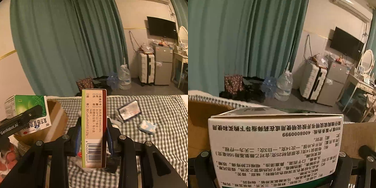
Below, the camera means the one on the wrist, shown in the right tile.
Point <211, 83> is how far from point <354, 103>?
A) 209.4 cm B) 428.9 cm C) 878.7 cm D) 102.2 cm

A

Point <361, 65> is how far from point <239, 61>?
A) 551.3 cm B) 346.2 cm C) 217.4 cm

C

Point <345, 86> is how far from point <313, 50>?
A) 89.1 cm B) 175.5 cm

A

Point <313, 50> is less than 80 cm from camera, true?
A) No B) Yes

A

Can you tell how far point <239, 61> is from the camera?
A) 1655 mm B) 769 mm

A

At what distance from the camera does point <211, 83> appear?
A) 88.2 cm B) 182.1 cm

A

